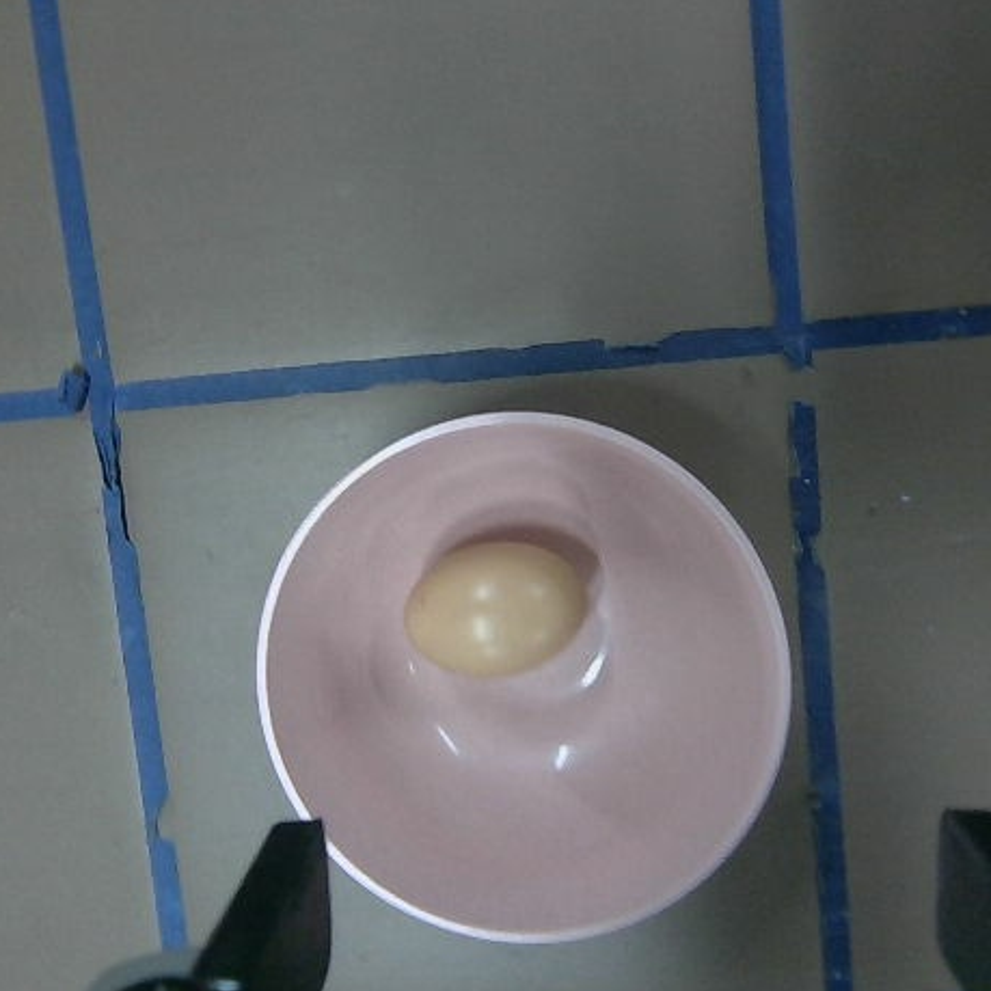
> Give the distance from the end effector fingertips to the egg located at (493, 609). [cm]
I estimate 15.3 cm.
